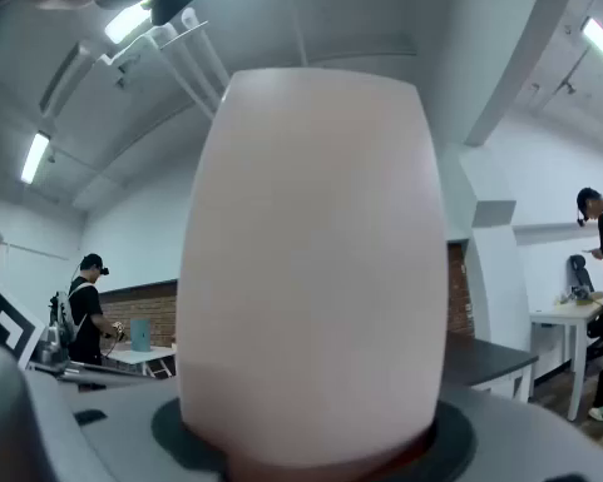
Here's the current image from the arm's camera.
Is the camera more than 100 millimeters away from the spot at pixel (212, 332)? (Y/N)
N.

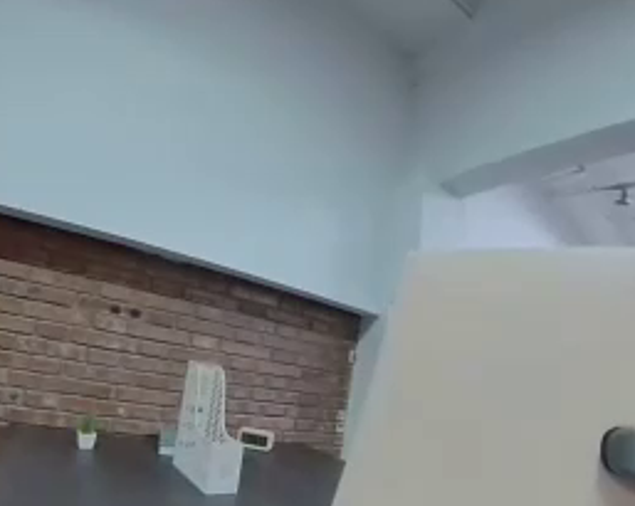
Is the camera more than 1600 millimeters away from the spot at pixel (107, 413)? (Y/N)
N.

